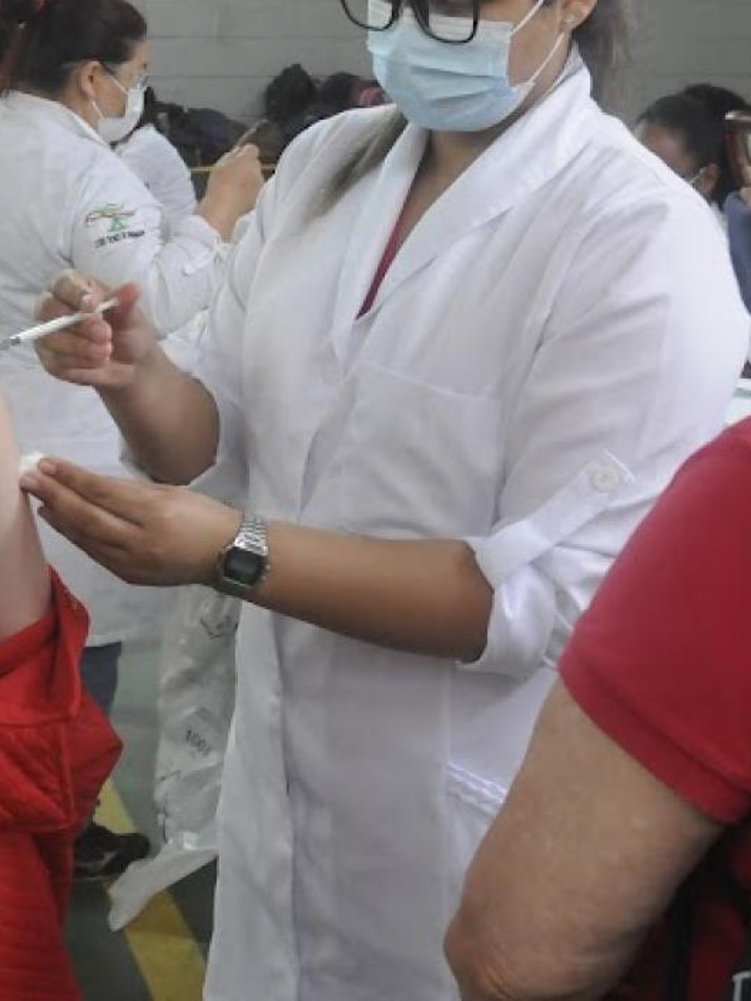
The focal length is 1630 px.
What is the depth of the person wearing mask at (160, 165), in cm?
379.9
